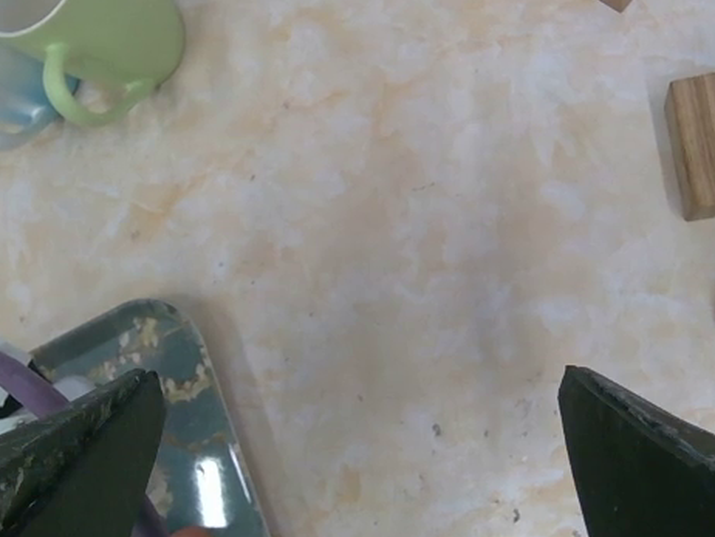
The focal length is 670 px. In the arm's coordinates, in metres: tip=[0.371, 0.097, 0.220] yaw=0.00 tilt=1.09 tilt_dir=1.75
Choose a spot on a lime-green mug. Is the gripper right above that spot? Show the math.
Lime-green mug: at (106, 6)
Spot straight below the gripper: (498, 402)
Offset right in the image ≈ -0.182 m
Offset up in the image ≈ 0.202 m
Image right, in the arm's axes = (cos(yaw), sin(yaw)) = (cos(0.00), sin(0.00)) = (1.000, 0.000)
Image up, in the arm's axes = (-sin(yaw), cos(yaw)) = (0.000, 1.000)
Move = offset right × image right + offset up × image up = -0.182 × (1.000, 0.000) + 0.202 × (0.000, 1.000) = (-0.182, 0.202) m
Goal = tip + move = (0.371, 0.097) + (-0.182, 0.202) = (0.189, 0.299) m
Length of the move = √((-0.182)² + 0.202²) = 0.272 m
Lined up (within 0.02 m)? 0.272 ≥ 0.02, so no
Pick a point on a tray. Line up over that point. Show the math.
Tray: at (143, 335)
Spot straight below the gripper: (498, 402)
Offset right in the image ≈ -0.211 m
Offset up in the image ≈ 0.041 m
Image right, in the arm's axes = (cos(yaw), sin(yaw)) = (cos(0.00), sin(0.00)) = (1.000, 0.000)
Image up, in the arm's axes = (-sin(yaw), cos(yaw)) = (0.000, 1.000)
Move = offset right × image right + offset up × image up = -0.211 × (1.000, 0.000) + 0.041 × (0.000, 1.000) = (-0.211, 0.041) m
Goal = tip + move = (0.371, 0.097) + (-0.211, 0.041) = (0.160, 0.138) m
Length of the move = √((-0.211)² + 0.041²) = 0.215 m
Lined up to begin with (within 0.02 m)? 0.215 ≥ 0.02, so no
